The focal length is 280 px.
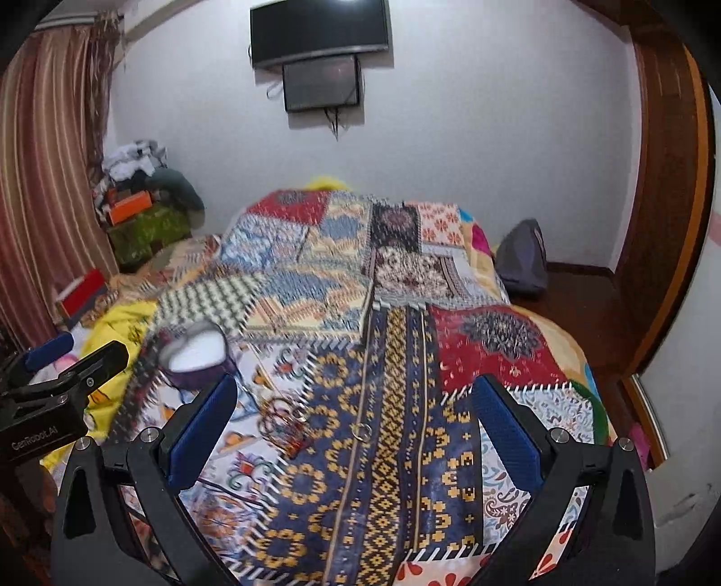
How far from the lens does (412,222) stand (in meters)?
0.77

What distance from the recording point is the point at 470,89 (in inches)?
41.25

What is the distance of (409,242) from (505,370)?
515 mm

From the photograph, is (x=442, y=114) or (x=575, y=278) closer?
(x=442, y=114)

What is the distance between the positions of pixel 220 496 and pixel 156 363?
24.4 cm

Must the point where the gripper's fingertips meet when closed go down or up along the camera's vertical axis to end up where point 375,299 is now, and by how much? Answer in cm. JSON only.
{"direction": "up", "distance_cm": 3.4}

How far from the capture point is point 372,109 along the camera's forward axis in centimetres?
120.6

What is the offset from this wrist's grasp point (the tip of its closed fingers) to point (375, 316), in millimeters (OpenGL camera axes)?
(30, 12, -234)

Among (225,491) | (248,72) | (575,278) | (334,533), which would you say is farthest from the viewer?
(575,278)

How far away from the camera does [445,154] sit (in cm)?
129.3

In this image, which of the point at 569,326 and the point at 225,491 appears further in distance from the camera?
the point at 569,326

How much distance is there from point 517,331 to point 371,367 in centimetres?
19.5

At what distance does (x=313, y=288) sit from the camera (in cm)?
42.4

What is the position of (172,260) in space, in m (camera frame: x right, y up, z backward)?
(-0.791, 0.165, -1.039)

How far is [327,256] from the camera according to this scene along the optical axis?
27.21 inches

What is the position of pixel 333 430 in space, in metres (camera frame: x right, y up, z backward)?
(-0.019, -0.134, -0.259)

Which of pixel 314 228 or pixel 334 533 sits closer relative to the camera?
pixel 334 533

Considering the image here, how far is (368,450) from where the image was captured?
0.791ft

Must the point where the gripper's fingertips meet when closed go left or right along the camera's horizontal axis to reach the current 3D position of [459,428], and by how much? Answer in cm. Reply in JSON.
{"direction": "right", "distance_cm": 9.1}

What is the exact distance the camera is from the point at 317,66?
3.392 feet

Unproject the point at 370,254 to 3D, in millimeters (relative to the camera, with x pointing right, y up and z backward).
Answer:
(48, 109, -698)

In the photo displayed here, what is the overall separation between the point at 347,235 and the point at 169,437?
0.71m

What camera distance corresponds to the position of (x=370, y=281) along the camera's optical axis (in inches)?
21.37

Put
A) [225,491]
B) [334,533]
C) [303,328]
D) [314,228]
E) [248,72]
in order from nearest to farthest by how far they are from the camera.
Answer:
1. [334,533]
2. [225,491]
3. [303,328]
4. [314,228]
5. [248,72]

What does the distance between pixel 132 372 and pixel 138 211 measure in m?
1.34

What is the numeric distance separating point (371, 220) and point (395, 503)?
71.2 centimetres

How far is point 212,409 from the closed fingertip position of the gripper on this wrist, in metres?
0.07
